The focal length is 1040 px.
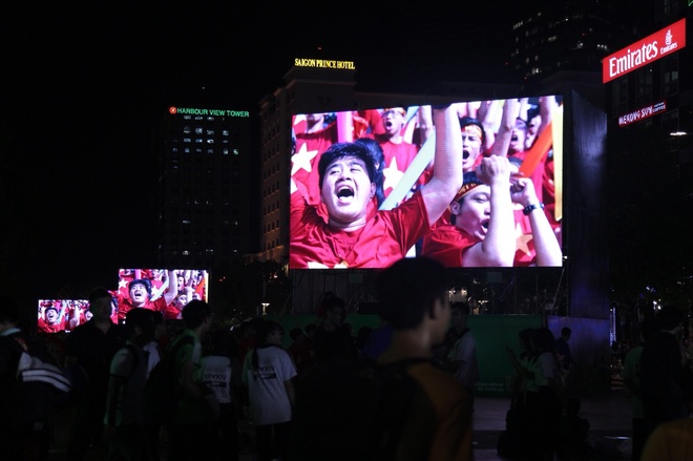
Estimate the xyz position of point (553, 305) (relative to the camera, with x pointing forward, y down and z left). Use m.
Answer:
(31.05, 2.23, -6.20)

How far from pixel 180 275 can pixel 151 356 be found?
54325 mm

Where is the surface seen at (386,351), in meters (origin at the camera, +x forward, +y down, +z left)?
(3.31, 0.38, -0.13)

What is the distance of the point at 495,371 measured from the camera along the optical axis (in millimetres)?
28734

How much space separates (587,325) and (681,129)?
42.7 meters

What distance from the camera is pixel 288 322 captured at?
31312 mm

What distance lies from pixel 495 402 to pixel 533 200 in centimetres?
970

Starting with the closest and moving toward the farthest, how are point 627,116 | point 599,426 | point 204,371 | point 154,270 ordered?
point 204,371 → point 599,426 → point 154,270 → point 627,116

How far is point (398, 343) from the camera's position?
327 cm

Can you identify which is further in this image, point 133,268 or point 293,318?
point 133,268

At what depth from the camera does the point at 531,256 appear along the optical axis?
3334cm

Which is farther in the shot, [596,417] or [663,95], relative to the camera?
[663,95]

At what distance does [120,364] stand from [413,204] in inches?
1022

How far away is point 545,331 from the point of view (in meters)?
10.9

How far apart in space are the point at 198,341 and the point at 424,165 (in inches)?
1057

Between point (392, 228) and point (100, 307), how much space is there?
83.3 feet

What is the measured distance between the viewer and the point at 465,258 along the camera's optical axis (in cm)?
3416

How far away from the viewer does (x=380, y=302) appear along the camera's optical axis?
333 cm

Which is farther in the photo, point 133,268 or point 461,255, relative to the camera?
point 133,268

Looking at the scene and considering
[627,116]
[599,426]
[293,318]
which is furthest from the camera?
[627,116]

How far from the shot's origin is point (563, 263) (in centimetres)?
3250

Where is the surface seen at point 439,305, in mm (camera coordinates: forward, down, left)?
(3301, 237, -295)

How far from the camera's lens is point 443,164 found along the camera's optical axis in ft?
114
